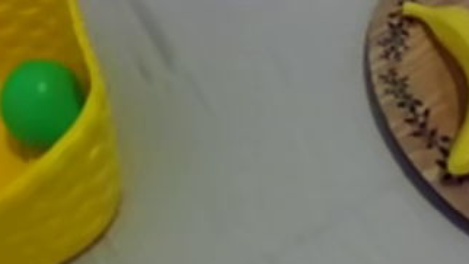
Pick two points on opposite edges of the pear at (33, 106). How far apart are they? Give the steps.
Actual size ≈ 6.7 cm
Opposite edges: (9, 131), (71, 69)
Size in the image = √((71 − 9)² + (131 − 69)²) = 88 px
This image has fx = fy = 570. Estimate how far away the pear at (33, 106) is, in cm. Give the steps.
Depth = focal length × actual size ÷ size in the image = 570 × 6.7 ÷ 88 = 43.4 cm
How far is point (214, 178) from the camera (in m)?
0.416
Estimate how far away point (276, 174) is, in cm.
40.0
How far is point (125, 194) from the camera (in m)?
0.435
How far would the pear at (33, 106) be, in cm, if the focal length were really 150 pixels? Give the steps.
Depth = focal length × actual size ÷ size in the image = 150 × 6.7 ÷ 88 = 11.4 cm
